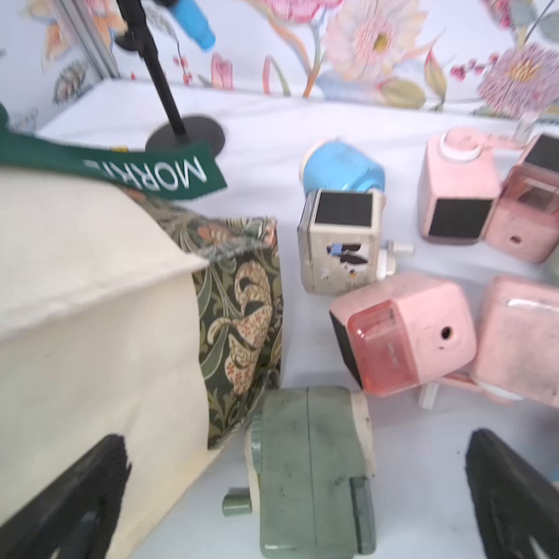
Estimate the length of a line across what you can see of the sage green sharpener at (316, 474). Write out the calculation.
Actual size ≈ 6.9 cm
Opposite edges: (248, 476), (372, 473)
Apparent size = √((372 - 248)² + (476 - 473)²) = 124 px
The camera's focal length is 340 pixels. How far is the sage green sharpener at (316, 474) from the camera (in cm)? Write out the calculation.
Depth = focal length × actual size / apparent size = 340 × 6.9 / 124 = 18.9 cm
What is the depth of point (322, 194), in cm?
25.8
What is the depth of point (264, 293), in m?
0.232
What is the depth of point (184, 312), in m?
0.167
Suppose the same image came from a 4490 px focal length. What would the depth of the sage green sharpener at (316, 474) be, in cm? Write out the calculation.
Depth = focal length × actual size / apparent size = 4490 × 6.9 / 124 = 249.8 cm
